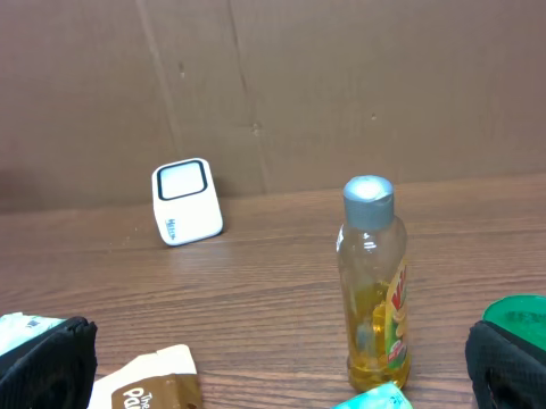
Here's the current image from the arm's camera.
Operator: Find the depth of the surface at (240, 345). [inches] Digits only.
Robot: 14
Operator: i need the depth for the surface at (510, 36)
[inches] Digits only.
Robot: 19
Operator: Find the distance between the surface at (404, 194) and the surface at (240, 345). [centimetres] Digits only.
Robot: 35
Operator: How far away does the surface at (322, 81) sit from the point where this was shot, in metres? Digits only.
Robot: 0.56
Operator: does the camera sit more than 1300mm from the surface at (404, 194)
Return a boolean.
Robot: false
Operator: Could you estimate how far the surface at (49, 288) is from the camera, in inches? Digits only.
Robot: 20
